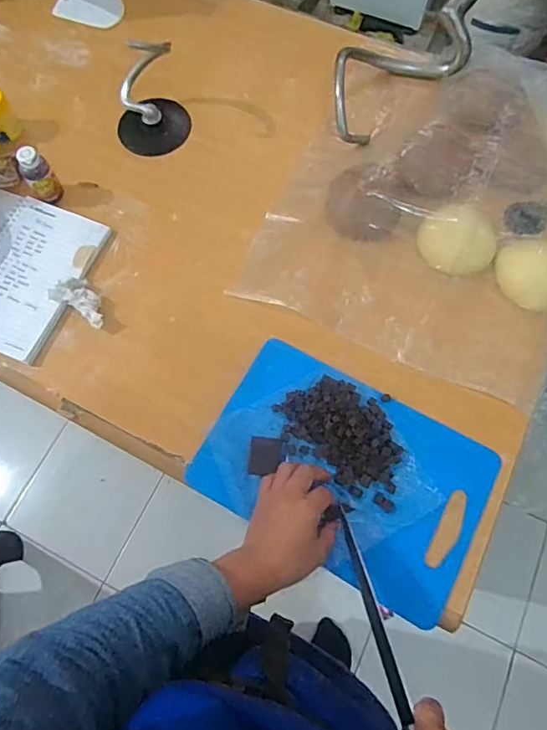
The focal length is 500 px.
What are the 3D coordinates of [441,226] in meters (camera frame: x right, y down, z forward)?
(0.210, -0.174, 0.631)

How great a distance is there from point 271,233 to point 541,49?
1.446 meters

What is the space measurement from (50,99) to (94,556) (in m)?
1.012

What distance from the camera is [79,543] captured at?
124.9 centimetres

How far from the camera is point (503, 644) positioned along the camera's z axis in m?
1.177

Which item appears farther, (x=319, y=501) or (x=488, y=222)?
(x=488, y=222)

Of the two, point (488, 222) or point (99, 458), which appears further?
point (99, 458)

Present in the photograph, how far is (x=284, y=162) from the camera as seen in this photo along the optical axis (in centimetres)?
72.7

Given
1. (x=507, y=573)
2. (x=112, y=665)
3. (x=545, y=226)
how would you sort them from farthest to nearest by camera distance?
(x=507, y=573) → (x=545, y=226) → (x=112, y=665)

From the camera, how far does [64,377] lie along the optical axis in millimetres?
610

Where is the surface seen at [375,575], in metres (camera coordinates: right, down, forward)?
(0.103, 0.215, 0.527)

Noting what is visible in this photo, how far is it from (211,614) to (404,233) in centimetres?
48.1

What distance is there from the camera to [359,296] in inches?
24.34

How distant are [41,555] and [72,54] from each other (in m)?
1.101

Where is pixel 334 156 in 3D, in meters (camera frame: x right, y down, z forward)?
(0.087, -0.295, 0.702)

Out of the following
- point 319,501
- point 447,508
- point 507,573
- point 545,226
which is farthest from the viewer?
point 507,573

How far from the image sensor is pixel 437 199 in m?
0.636

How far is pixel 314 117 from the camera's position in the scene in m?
0.750

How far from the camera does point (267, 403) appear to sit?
1.922ft

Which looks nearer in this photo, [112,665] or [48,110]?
[112,665]

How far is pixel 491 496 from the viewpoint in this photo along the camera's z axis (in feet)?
1.816

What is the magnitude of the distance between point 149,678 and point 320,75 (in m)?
0.804

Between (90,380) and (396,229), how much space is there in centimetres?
42.8
